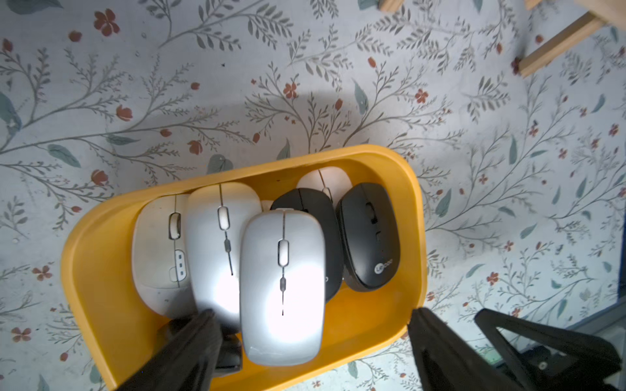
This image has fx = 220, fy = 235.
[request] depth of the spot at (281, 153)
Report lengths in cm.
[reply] 20.5cm
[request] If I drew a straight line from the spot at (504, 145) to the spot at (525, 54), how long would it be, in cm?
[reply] 9.4cm
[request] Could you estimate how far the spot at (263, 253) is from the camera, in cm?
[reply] 13.4cm
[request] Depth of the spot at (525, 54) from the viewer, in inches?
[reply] 9.7in
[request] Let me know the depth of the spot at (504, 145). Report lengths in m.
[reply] 0.261m
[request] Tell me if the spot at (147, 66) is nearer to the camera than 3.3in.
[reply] No
